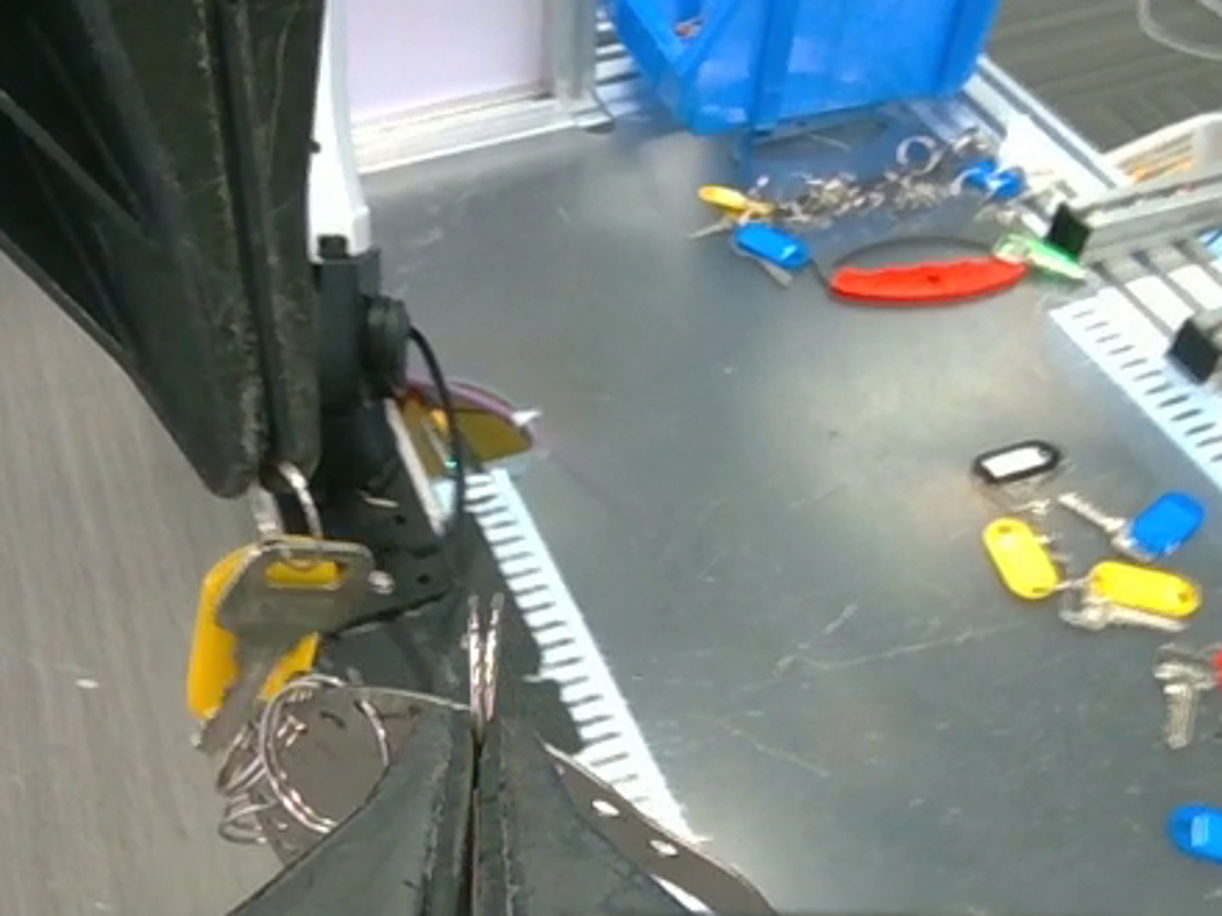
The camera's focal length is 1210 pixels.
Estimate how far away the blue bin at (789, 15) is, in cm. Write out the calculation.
Physical span ≈ 24.7 cm
Opposite edges: (616, 25), (989, 25)
Span in the image = 989 - 616 = 373 px
Distance from the camera = focal length * physical span / span in the image = 1210 * 24.7 / 373 = 80.1 cm
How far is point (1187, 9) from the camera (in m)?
2.566
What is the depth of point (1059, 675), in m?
0.541
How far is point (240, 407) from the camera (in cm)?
17.3
